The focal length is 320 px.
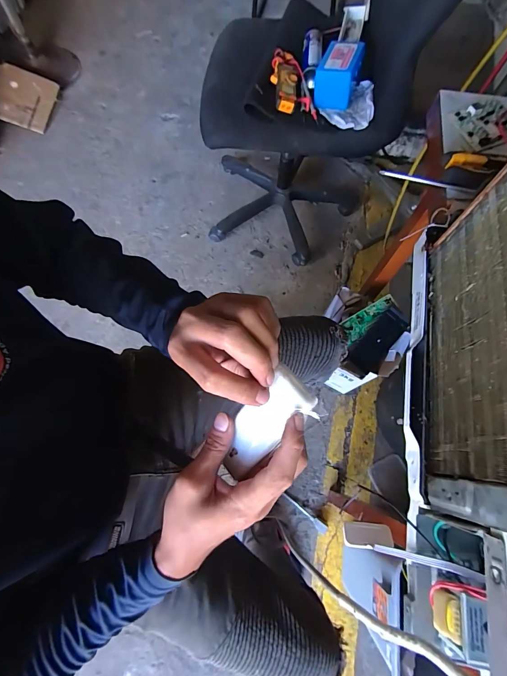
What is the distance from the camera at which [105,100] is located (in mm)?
1528

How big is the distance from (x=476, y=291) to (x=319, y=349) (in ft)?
0.877

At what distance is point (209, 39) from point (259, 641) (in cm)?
234.8

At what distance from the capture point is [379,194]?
1390 millimetres

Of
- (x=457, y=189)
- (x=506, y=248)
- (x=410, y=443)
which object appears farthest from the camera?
(x=457, y=189)

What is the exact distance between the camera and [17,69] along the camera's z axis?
1431 mm

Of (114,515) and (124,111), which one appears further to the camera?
(124,111)

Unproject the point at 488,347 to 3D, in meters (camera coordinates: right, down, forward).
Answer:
(0.191, 0.008, 0.259)

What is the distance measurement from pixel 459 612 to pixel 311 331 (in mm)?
376

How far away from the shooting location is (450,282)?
1.097ft

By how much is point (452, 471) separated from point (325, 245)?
1.233m

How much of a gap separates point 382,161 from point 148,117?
1.115 m

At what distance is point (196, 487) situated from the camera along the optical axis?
0.270 meters

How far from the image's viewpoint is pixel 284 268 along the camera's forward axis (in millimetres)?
1271

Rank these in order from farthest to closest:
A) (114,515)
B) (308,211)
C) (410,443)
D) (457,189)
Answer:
(308,211)
(457,189)
(114,515)
(410,443)

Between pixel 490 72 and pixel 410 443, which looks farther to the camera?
pixel 490 72

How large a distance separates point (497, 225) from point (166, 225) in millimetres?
1250

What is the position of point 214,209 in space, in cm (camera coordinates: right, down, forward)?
(-16.6, -54.1, 134.4)

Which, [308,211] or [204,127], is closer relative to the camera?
[204,127]

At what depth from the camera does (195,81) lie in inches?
61.99

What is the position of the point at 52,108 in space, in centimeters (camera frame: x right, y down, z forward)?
(-92.4, -105.1, 146.7)

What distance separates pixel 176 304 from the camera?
1.082 ft

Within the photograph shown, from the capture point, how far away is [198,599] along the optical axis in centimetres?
44.1
